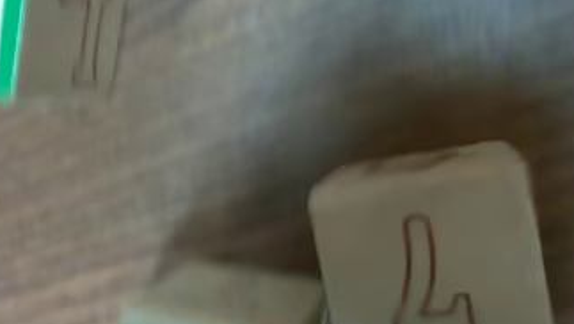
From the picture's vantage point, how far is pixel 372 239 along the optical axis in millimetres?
81

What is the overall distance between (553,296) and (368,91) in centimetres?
5.0

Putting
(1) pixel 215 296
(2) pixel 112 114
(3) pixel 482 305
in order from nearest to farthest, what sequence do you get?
1. (3) pixel 482 305
2. (1) pixel 215 296
3. (2) pixel 112 114

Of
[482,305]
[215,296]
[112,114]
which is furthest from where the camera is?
[112,114]

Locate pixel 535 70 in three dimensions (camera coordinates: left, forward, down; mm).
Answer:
(-44, 101, -16)

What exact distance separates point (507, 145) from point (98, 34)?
80mm

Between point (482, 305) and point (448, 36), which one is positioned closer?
point (482, 305)

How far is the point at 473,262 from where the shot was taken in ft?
0.26

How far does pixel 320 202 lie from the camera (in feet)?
0.27

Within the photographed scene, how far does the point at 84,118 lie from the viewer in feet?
0.41

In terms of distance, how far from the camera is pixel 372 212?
80 mm

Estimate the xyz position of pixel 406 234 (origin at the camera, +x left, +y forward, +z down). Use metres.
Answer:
(-0.016, 0.080, 0.010)

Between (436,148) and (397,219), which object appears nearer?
(397,219)

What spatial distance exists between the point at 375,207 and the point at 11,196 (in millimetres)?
91

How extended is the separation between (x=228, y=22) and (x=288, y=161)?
3.0 centimetres

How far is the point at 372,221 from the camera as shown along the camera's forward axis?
0.08 metres

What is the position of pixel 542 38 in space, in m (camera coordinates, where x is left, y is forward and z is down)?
(-0.045, 0.101, -0.022)

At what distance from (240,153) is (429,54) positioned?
0.134ft

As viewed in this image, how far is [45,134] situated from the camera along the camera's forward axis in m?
0.13

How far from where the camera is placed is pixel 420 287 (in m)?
0.08

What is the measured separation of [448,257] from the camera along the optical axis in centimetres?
7.9

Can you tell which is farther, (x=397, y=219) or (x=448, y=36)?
(x=448, y=36)

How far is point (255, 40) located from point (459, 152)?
45 mm
